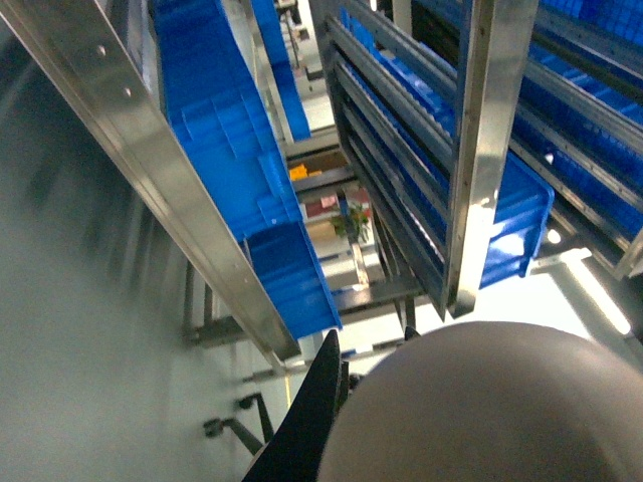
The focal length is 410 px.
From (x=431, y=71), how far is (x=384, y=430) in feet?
2.762

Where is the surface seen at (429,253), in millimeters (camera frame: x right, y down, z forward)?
(286, 9, 1185)

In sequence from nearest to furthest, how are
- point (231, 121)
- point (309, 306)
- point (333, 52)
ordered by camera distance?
point (231, 121) < point (309, 306) < point (333, 52)

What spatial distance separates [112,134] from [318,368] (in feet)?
2.040

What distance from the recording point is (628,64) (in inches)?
36.85

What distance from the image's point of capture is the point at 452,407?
7.1cm

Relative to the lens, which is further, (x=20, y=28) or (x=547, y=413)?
(x=20, y=28)

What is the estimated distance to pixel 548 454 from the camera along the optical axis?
6.3cm

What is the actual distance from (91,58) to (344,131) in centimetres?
125.9

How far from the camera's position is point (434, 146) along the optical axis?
0.897 metres

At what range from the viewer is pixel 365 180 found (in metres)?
1.624

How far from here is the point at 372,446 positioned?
7.2cm

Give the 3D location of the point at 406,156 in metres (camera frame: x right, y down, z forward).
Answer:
(0.204, -0.260, 1.108)

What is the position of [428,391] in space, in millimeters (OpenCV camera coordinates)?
(18, 26, 75)

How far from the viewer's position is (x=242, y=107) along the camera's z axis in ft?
2.195

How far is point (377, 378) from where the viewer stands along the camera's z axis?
85 millimetres

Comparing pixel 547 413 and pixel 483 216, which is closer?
pixel 547 413

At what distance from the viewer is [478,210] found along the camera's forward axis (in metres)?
0.850

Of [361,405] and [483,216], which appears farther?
[483,216]

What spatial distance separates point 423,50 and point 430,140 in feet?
0.616

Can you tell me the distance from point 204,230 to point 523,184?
2.356 ft

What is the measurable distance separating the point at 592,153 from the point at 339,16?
35.92 inches

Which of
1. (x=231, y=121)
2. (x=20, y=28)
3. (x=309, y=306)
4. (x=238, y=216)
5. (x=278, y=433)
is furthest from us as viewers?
(x=309, y=306)
